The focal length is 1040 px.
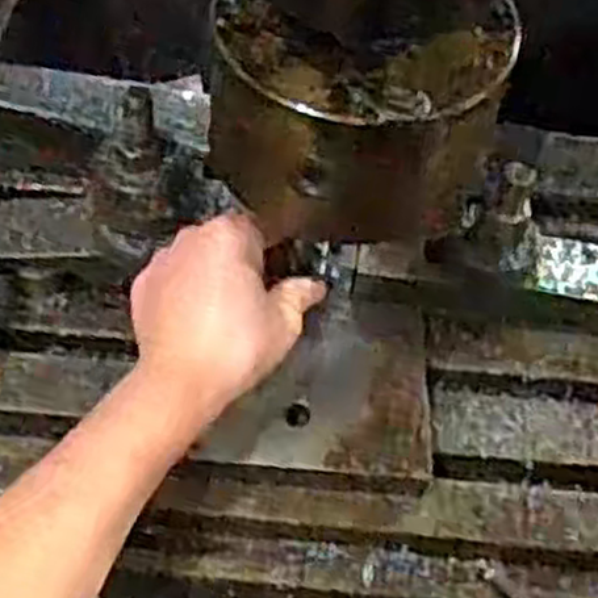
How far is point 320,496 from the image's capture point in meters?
0.50

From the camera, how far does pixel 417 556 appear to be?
1.676 feet

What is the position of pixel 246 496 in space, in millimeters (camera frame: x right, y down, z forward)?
(-25, 94, 501)

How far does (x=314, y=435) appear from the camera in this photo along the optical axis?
50.6 centimetres

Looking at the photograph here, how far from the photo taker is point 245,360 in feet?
1.53

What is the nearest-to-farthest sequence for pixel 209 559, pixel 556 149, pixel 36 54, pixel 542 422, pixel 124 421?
pixel 124 421
pixel 209 559
pixel 542 422
pixel 556 149
pixel 36 54

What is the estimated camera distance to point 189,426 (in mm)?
439

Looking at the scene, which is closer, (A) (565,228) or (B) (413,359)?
(B) (413,359)

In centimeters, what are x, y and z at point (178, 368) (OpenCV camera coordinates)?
(-5.2, 3.0, 44.6)

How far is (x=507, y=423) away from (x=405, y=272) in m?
0.09

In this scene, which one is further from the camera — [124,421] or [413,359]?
[413,359]

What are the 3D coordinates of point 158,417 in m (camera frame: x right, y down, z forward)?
(-0.058, 0.049, 0.427)

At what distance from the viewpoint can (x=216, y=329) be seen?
461 millimetres

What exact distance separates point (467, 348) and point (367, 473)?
10.9 cm

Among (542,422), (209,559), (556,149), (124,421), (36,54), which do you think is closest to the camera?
(124,421)

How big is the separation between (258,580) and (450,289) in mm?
187

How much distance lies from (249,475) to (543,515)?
0.462 feet

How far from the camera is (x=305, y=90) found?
1.312 feet

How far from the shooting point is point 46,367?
1.791ft

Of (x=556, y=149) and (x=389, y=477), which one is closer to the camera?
(x=389, y=477)

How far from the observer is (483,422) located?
538 millimetres

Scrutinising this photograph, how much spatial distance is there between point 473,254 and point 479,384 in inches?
2.77

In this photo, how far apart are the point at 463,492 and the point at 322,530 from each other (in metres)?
0.07
